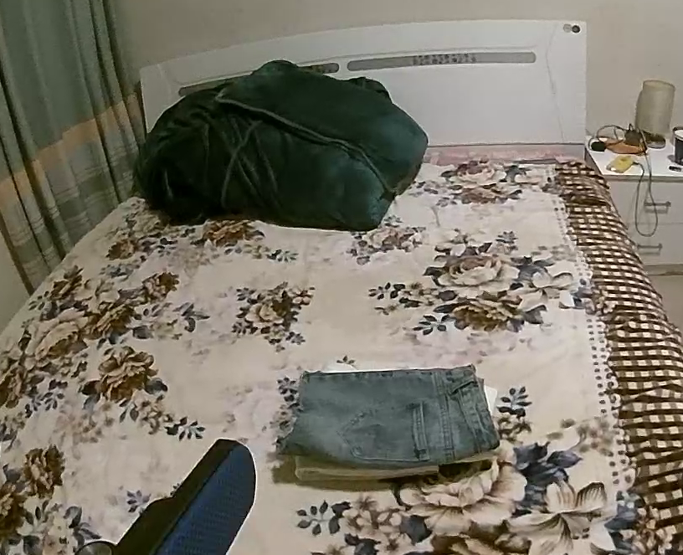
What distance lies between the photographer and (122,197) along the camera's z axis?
6.994 ft

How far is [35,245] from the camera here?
168.6 cm

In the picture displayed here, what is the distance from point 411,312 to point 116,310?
799 millimetres

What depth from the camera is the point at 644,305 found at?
99.0 cm

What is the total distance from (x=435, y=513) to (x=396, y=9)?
173.1 cm

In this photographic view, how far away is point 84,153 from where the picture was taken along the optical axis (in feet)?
6.36

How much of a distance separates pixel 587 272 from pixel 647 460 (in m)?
0.55

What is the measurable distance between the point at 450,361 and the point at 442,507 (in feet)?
1.06

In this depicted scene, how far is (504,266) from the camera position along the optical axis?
120.3cm

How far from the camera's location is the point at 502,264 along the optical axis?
1.21 meters

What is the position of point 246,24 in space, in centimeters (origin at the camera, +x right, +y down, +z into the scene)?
(-44.0, -102.6, 193.3)

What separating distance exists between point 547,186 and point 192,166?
112.6cm

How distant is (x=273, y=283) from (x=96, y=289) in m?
0.58

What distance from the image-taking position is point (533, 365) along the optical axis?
910 mm

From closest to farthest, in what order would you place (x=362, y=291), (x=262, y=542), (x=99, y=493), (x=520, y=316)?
(x=262, y=542) → (x=99, y=493) → (x=520, y=316) → (x=362, y=291)

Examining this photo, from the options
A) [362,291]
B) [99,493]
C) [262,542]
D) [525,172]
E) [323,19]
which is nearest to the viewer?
[262,542]

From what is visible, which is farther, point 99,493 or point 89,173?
point 89,173

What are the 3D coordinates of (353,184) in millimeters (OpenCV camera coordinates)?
(30, -269, 1489)

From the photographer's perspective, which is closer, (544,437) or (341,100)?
(544,437)

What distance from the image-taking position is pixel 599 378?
841mm

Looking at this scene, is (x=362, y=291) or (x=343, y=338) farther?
(x=362, y=291)

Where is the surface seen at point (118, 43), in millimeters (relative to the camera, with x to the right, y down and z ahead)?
(-1073, -1039, 2027)

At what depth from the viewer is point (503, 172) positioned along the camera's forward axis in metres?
1.65
